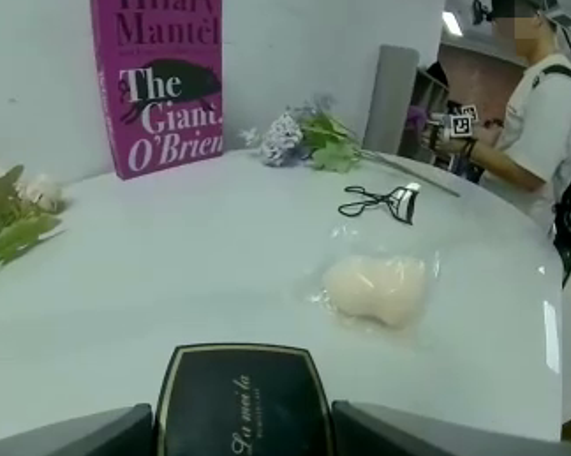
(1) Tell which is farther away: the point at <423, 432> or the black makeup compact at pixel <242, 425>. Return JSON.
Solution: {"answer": "black makeup compact at pixel <242, 425>"}
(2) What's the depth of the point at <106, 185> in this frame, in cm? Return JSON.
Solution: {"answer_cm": 28.8}
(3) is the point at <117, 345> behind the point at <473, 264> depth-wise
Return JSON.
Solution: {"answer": false}
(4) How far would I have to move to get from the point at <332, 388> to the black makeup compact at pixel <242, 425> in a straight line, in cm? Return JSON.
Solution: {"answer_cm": 4.8}
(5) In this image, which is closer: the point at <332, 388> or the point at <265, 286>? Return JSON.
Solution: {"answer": "point at <332, 388>"}
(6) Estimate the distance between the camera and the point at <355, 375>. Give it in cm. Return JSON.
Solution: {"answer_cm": 11.9}
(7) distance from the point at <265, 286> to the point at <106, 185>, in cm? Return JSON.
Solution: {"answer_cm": 25.8}
